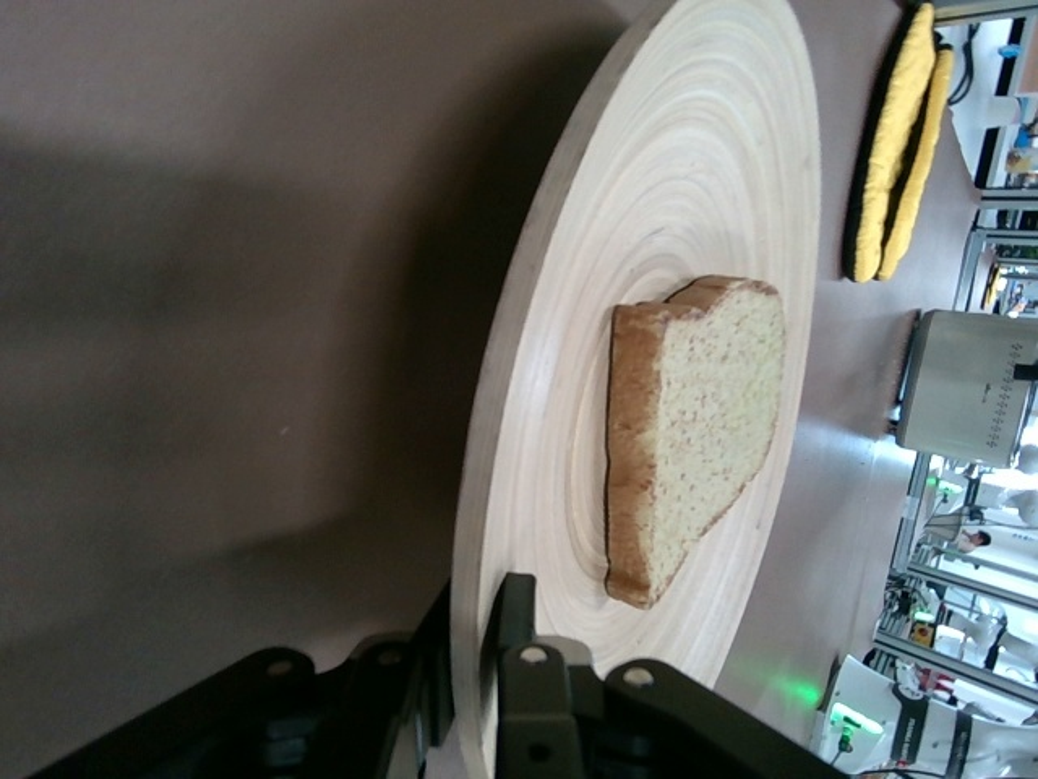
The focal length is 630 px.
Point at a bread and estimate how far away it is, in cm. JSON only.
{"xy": [698, 357], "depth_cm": 22.6}
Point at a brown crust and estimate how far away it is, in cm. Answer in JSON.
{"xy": [639, 325], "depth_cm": 20.2}
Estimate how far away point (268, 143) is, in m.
0.13
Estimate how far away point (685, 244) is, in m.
0.23
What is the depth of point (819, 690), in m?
1.04
